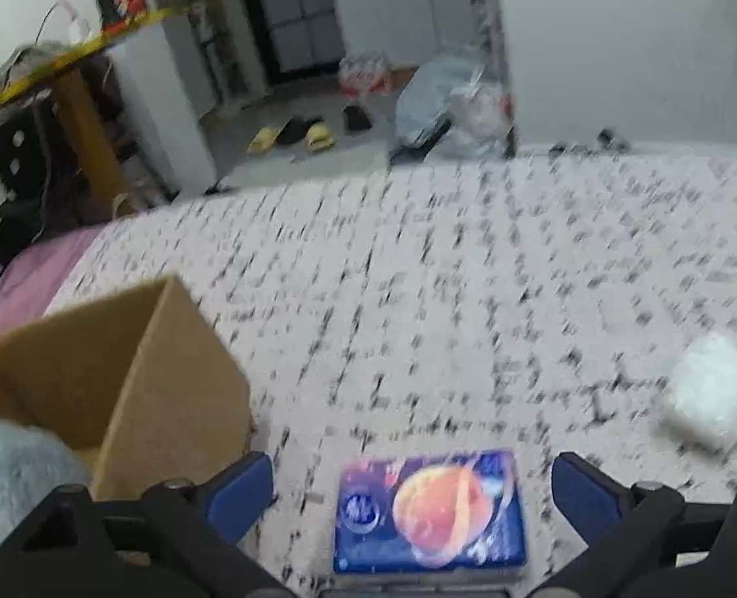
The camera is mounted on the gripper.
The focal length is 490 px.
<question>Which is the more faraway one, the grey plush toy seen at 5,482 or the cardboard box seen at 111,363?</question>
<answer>cardboard box</answer>
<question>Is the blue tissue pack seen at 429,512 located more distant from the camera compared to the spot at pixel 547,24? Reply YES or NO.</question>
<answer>NO</answer>
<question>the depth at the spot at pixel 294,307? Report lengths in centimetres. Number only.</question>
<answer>33.0</answer>
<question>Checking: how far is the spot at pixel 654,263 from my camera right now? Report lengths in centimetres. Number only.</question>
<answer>27.6</answer>
